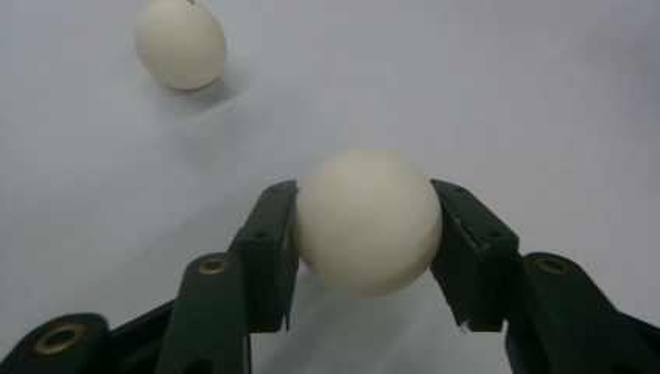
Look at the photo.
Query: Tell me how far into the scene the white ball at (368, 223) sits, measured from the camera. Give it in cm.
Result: I'd estimate 6.7 cm.
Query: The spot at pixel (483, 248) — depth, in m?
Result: About 0.061 m.
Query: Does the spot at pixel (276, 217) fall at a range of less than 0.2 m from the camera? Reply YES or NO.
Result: YES
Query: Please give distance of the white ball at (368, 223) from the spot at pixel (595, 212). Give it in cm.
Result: 16.3 cm or so.
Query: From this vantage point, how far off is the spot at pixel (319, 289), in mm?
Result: Somewhere near 128 mm.
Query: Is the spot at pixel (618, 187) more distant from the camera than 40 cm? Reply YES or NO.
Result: NO
